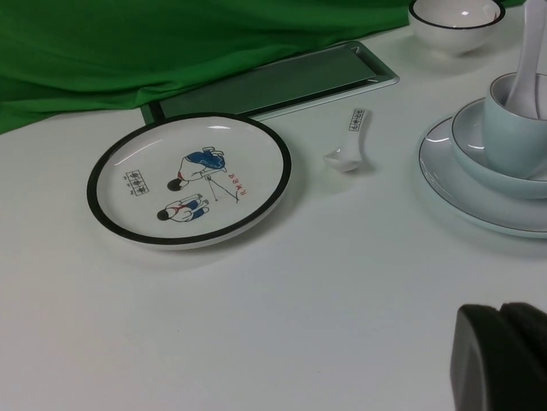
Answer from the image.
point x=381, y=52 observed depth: 67.0cm
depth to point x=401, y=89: 60.4cm
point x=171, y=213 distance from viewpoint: 47.3cm
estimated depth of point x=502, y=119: 40.7cm
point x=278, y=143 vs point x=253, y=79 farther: Point x=253, y=79
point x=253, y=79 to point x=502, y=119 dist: 32.7cm
